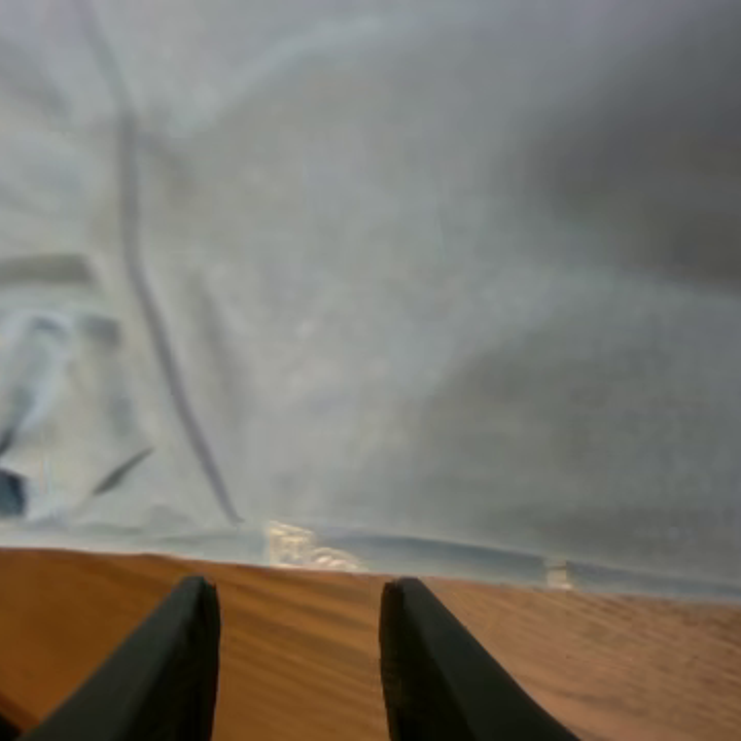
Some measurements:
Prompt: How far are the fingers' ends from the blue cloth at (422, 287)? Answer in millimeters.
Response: The blue cloth at (422, 287) is 98 mm away.

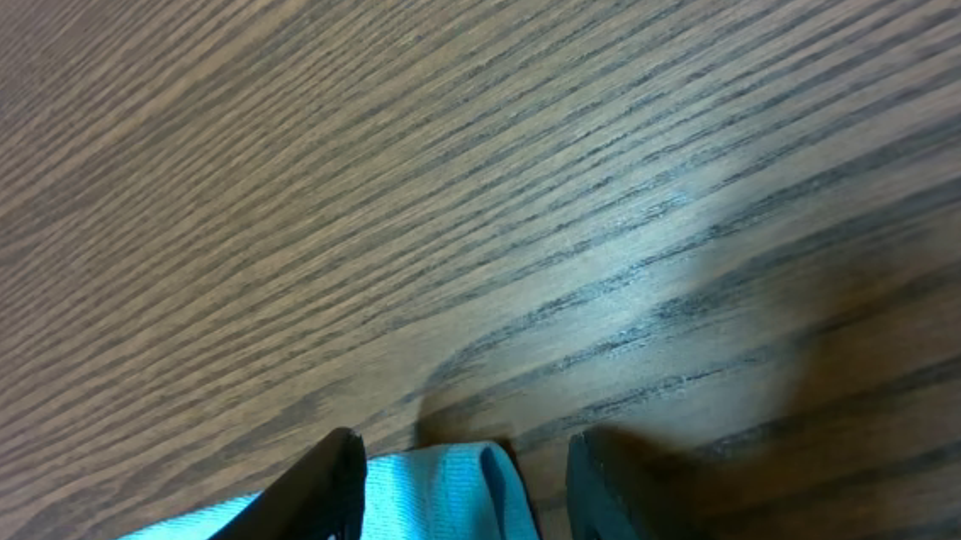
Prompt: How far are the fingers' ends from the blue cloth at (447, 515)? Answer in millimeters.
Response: The blue cloth at (447, 515) is 18 mm away.

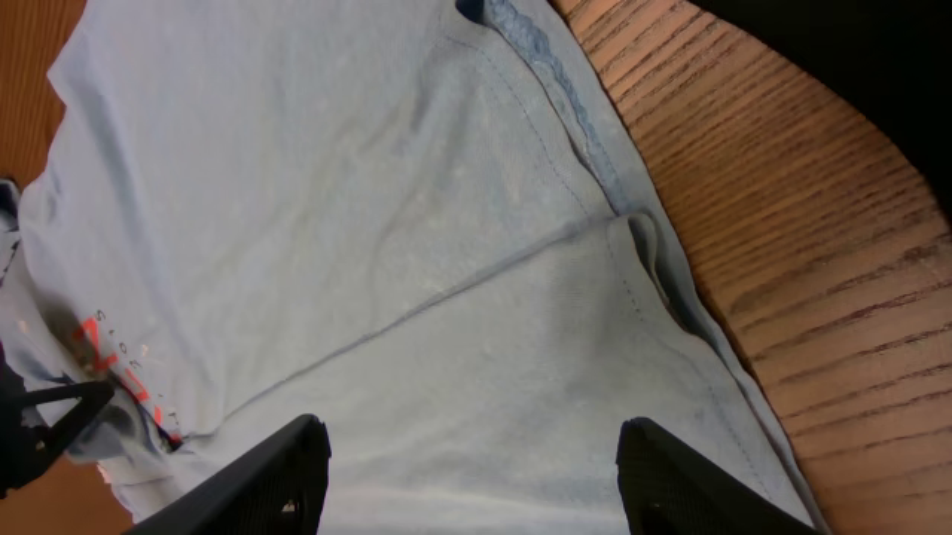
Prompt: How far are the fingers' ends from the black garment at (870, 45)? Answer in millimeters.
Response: The black garment at (870, 45) is 129 mm away.

